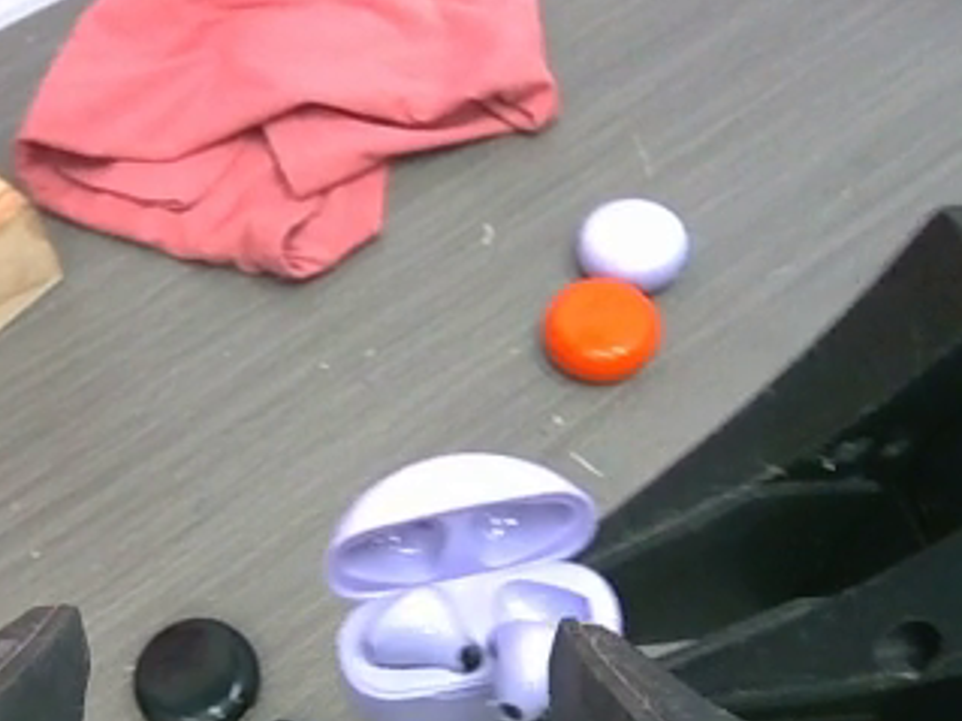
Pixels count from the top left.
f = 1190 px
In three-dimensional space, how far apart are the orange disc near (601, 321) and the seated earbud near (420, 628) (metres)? 0.342 metres
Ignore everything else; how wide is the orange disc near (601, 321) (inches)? 2.0 inches
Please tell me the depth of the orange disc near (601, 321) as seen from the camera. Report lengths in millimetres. 508 millimetres
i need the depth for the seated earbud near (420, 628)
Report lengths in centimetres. 19.6 centimetres
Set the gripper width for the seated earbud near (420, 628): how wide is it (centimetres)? 1.6 centimetres
